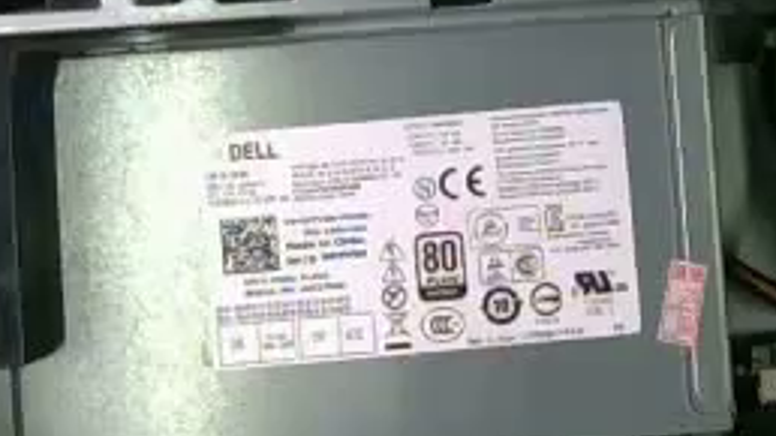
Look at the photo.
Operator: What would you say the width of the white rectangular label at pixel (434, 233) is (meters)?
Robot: The white rectangular label at pixel (434, 233): about 0.042 meters.
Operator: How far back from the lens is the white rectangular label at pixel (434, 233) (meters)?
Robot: It's roughly 0.215 meters from the lens.
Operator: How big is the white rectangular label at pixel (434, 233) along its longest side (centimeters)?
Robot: It's about 7.6 centimeters long.
